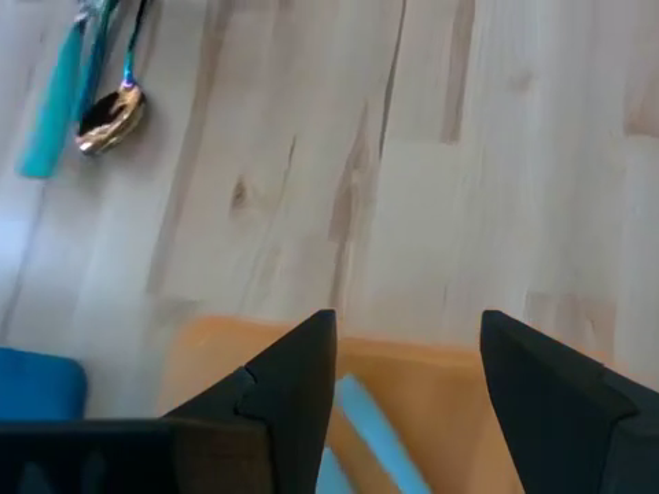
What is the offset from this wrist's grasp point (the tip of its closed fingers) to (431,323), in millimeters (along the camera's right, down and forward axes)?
(34, 20, 123)

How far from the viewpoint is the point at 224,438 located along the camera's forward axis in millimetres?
45

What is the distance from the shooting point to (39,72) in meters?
0.342

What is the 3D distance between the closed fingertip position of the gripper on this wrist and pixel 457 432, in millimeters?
136

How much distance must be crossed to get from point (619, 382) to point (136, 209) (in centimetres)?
28.7

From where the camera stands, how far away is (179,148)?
0.296 metres

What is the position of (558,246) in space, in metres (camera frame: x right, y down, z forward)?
(0.120, 0.000, 0.223)

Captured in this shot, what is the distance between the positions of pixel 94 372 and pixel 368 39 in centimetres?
26.4

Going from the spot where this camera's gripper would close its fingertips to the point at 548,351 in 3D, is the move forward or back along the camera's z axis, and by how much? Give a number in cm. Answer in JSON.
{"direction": "back", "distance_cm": 3.1}

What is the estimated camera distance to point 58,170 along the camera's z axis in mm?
317

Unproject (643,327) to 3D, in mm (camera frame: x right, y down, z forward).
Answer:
(154, 39, 204)

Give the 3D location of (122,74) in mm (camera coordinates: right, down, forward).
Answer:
(-143, -120, 322)

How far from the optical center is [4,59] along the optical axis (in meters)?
0.353

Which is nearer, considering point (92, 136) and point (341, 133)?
point (341, 133)

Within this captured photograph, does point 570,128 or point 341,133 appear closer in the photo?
point 570,128

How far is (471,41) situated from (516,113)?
0.055 metres

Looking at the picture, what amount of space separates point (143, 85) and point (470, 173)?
228 mm

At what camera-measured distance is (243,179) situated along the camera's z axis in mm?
279

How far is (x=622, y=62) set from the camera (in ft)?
0.773

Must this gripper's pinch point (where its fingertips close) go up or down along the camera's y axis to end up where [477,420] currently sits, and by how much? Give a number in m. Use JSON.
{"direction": "down", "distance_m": 0.066}

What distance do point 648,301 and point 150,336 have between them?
0.272m

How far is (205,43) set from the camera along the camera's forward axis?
31.2cm

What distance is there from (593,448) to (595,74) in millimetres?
247

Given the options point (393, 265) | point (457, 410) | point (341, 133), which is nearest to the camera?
point (457, 410)

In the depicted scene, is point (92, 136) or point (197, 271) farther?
point (92, 136)

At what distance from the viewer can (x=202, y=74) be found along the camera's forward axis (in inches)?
12.05

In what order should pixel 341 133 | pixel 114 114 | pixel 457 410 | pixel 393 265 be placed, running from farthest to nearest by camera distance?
pixel 114 114, pixel 341 133, pixel 393 265, pixel 457 410
